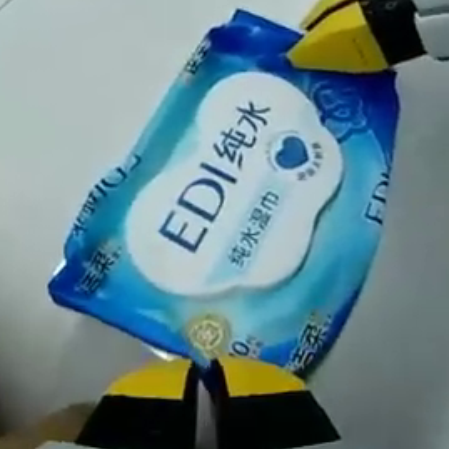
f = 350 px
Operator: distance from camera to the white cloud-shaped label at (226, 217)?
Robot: 14.0cm
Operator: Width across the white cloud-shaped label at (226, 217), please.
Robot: 6.7cm
